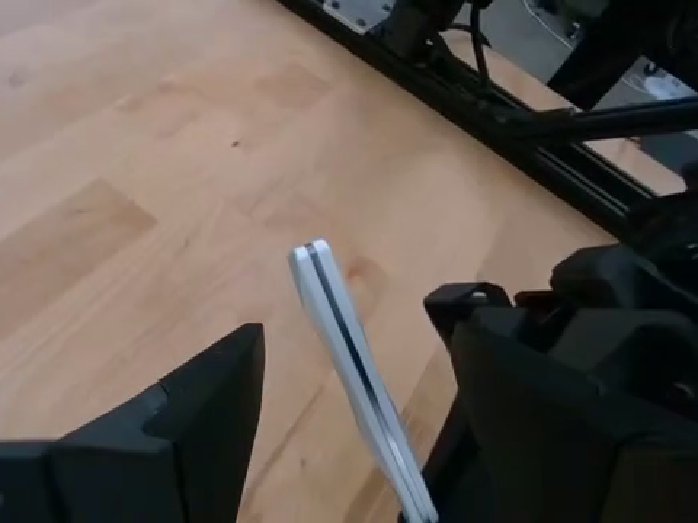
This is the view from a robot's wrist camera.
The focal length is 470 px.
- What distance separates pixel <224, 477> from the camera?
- 8.0 centimeters
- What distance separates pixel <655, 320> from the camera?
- 11.1 centimeters
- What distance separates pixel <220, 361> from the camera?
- 8.1 centimeters
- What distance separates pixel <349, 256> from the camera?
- 32.8 centimeters
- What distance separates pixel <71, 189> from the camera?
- 27.6 centimeters
